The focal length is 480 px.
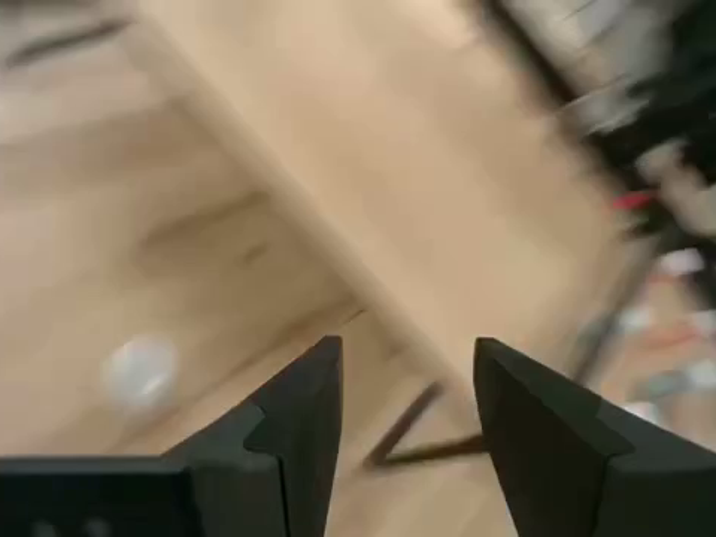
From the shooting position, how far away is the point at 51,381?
11.14 inches

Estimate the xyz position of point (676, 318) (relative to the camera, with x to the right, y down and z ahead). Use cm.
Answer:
(37.9, 5.9, 56.3)

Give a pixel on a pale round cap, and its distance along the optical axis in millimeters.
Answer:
(140, 370), 305 millimeters

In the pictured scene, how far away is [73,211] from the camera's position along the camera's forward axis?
0.32 metres

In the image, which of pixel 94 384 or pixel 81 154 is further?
pixel 81 154

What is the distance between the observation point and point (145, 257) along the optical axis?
1.088 ft

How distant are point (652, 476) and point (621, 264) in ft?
0.98

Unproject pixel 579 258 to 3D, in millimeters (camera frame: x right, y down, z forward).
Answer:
(137, -6, 296)

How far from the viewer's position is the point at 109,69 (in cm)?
37.5

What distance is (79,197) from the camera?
32.9 cm

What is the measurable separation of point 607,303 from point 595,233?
0.173 ft

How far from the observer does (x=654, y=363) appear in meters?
0.52

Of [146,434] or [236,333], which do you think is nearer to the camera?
[146,434]

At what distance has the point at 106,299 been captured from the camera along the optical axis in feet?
1.02

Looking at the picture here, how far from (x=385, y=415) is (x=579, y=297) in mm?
165

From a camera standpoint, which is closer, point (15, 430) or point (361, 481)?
point (15, 430)

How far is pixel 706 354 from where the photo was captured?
1.838ft

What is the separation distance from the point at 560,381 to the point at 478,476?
1.092 ft
